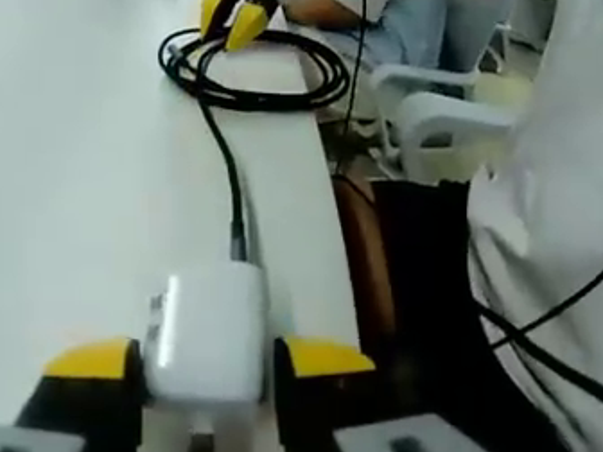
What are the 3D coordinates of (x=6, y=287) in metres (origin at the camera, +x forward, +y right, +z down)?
(0.131, -0.129, 0.034)

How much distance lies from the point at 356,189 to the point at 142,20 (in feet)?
1.051

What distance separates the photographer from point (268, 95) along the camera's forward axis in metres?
0.247

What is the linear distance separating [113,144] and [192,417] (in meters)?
0.175

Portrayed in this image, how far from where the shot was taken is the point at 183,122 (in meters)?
0.231

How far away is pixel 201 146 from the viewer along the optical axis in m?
0.216

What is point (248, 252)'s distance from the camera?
17.0 cm

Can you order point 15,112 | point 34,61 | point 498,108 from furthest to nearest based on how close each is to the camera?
point 498,108 > point 34,61 > point 15,112

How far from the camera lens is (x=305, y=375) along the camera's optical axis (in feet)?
0.301

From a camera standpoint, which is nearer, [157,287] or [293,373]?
[293,373]

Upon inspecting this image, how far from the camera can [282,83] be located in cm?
28.0

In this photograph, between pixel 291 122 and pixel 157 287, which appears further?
pixel 291 122

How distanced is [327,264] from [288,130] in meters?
0.105

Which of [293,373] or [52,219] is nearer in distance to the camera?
[293,373]

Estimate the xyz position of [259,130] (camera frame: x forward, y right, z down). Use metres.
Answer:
(0.233, -0.026, -0.061)

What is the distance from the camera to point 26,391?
4.16 inches

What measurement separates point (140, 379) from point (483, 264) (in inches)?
12.45

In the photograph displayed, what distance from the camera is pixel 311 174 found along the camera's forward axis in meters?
0.210

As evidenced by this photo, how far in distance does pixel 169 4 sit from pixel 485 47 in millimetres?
724

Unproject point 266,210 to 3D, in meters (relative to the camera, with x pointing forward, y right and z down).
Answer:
(0.188, -0.017, -0.008)

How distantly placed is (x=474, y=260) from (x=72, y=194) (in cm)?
34.5

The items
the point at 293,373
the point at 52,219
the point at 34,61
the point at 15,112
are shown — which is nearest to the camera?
the point at 293,373

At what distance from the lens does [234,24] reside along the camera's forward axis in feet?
0.959
